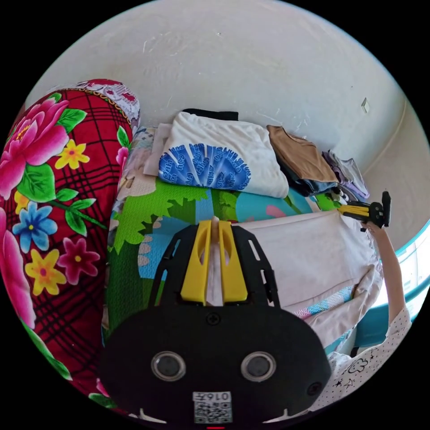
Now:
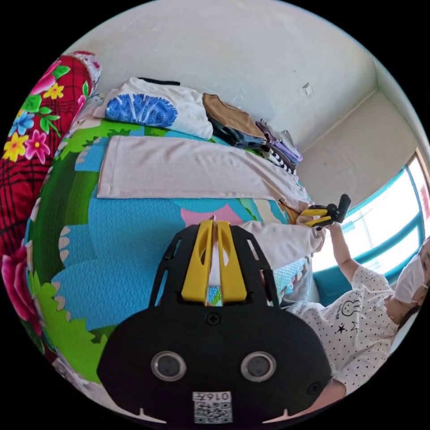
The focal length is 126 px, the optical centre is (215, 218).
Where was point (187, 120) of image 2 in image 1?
[261, 182]
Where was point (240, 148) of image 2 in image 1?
[312, 196]
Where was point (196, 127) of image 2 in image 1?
[272, 187]
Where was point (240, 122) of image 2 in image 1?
[311, 163]
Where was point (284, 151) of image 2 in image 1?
[353, 190]
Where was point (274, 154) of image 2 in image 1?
[344, 196]
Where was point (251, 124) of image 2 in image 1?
[321, 162]
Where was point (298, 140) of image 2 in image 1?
[361, 163]
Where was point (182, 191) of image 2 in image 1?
hidden
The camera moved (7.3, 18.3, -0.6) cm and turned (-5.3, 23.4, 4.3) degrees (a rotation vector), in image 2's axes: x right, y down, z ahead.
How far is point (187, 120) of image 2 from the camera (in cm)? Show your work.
Same point in image 1: (261, 182)
Lens distortion: too large to triangulate
Depth by eye ≈ 32.7 cm
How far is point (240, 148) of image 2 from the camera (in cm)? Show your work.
Same point in image 1: (312, 196)
Lens distortion: too large to triangulate
Depth by eye ≈ 56.4 cm
